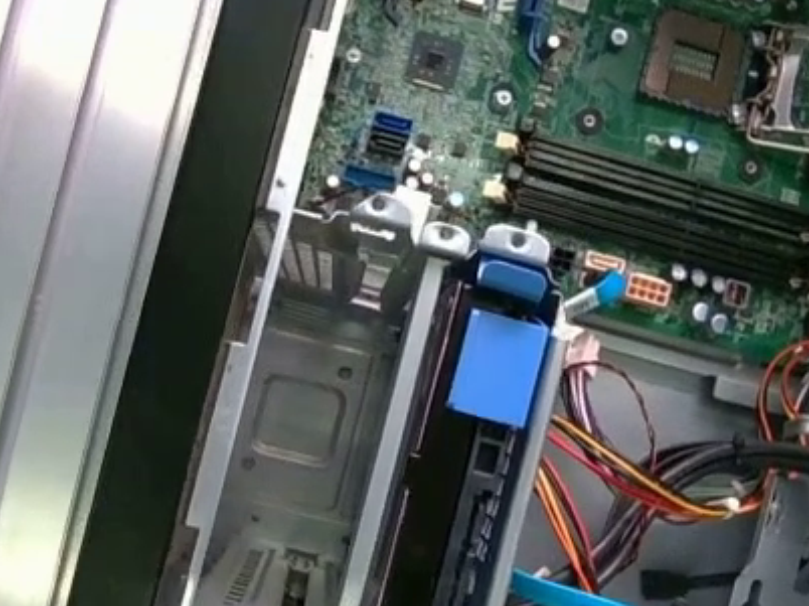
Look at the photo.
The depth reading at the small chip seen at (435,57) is 33.8 cm.
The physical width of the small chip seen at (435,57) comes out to 2.2 cm.
